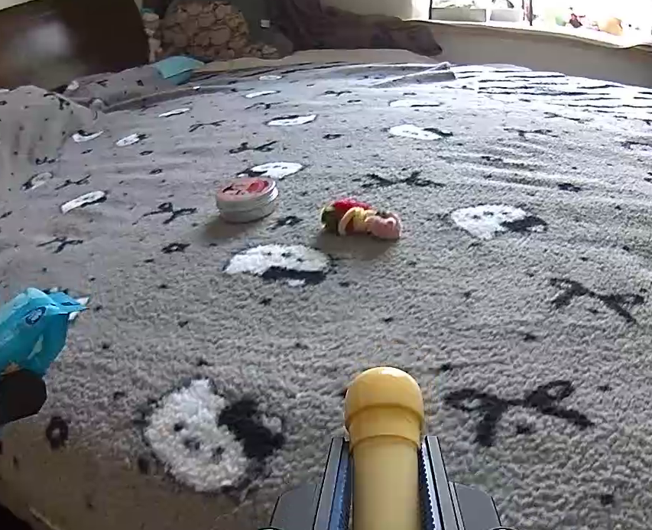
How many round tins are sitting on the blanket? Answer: There is one round tin on the blanket.
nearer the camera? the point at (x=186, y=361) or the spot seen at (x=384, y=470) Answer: spot seen at (x=384, y=470)
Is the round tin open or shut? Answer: Shut, with its lid on.
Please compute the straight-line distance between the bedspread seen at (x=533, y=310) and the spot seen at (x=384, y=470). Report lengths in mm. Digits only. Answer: 261
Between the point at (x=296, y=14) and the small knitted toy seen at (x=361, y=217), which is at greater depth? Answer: point at (x=296, y=14)
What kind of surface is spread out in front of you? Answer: It is a bed covered with a fuzzy grey blanket patterned with white faces and dark bows.
